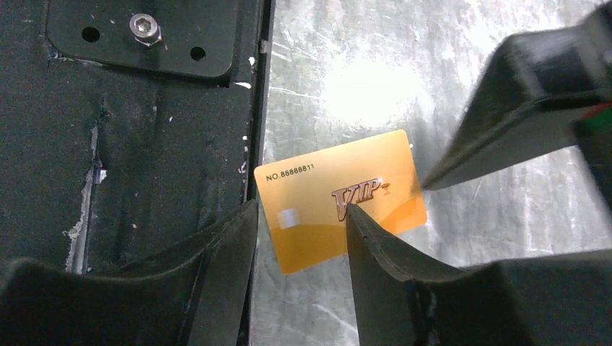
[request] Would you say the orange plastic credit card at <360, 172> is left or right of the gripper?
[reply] Right
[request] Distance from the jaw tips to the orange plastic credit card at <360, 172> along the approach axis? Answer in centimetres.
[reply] 2.4 centimetres
